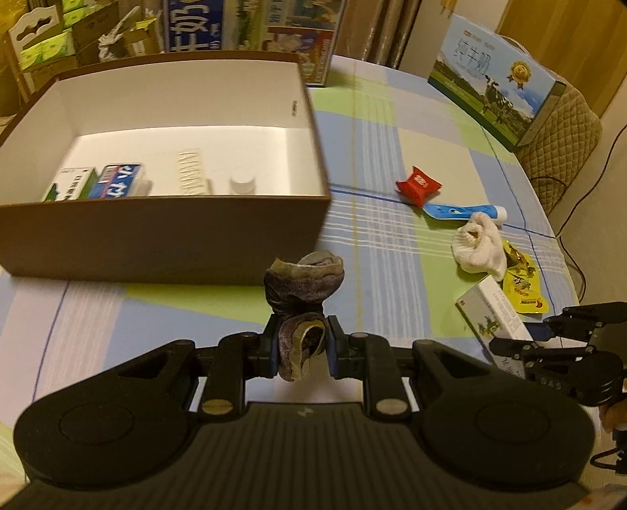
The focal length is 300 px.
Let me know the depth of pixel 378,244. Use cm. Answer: 31.9 cm
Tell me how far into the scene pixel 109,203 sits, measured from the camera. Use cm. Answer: 15.0 cm
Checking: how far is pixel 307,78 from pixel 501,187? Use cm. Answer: 39.1 cm
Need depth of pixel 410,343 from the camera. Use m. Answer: 0.262 m
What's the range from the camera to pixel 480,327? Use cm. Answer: 26.4 cm
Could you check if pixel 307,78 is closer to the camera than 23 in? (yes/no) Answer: yes
